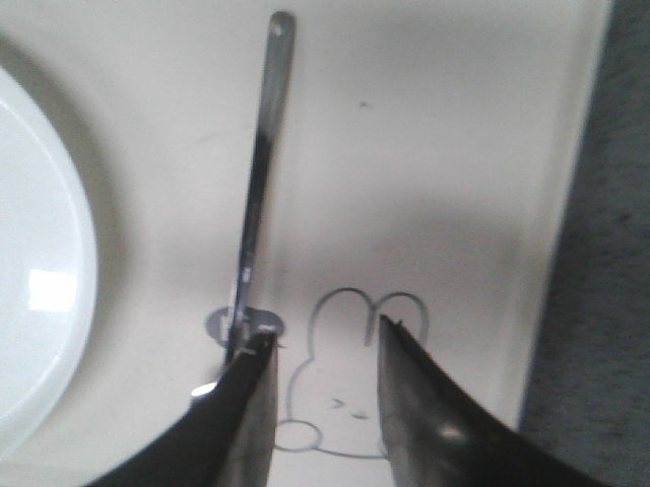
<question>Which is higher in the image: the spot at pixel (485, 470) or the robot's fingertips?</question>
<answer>the robot's fingertips</answer>
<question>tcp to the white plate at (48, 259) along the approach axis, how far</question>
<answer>8.0 centimeters</answer>
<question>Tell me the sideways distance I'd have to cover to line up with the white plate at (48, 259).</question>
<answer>10.9 centimeters to the left</answer>
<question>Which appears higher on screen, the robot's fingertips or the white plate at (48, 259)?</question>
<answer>the white plate at (48, 259)</answer>
